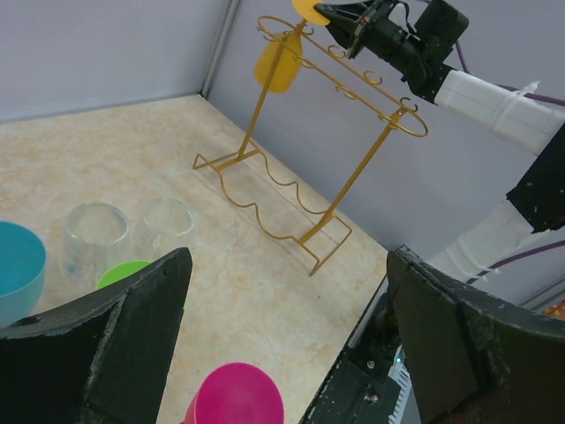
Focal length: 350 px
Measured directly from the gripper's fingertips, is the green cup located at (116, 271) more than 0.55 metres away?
No.
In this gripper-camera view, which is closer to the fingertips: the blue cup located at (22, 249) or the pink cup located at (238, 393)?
The pink cup.
